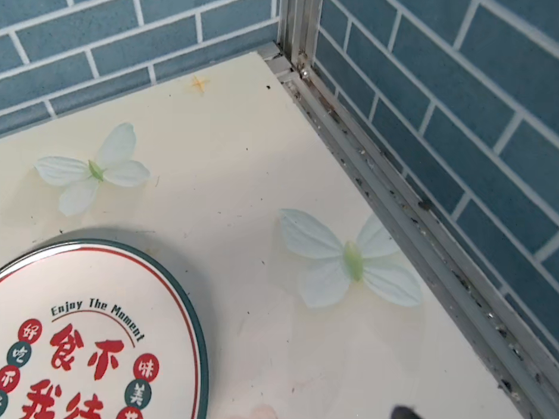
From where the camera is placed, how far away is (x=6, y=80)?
1.202ft

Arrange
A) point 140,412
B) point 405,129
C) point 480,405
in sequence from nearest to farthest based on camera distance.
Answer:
point 140,412 → point 480,405 → point 405,129

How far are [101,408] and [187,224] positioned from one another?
0.149 meters

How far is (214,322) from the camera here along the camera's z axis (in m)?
0.298

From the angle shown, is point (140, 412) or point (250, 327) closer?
point (140, 412)

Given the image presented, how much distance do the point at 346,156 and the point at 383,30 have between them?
11.1 centimetres

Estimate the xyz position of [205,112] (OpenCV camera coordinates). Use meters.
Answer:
(-0.079, -0.095, 0.415)

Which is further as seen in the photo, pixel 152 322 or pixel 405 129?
pixel 405 129

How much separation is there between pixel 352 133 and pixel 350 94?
0.152 ft

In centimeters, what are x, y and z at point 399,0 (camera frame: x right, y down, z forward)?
(9.5, -16.5, 36.9)

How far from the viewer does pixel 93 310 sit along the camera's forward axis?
11.51 inches

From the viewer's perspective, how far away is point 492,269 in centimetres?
38.2

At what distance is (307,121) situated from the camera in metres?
0.416

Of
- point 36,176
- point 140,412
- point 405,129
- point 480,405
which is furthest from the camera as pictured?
point 405,129

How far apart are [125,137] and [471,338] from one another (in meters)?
0.328

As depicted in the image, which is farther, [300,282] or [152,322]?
[300,282]

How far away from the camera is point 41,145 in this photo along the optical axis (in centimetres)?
37.5

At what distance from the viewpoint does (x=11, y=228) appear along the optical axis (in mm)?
321

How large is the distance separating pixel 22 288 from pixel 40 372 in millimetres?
65

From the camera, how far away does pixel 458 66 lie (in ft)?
1.123

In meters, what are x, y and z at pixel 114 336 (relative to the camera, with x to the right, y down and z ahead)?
(-0.124, 0.090, 0.284)

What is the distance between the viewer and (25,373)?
261mm

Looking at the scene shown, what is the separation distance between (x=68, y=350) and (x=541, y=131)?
0.351m
